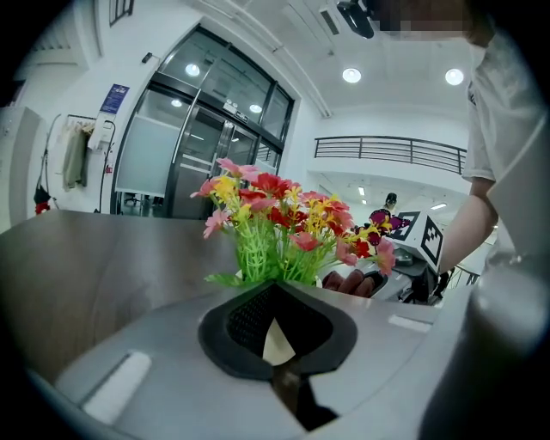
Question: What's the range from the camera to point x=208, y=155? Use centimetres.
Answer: ~222 cm

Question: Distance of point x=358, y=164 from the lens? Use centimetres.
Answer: ~335 cm

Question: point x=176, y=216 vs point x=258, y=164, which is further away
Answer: Point x=258, y=164

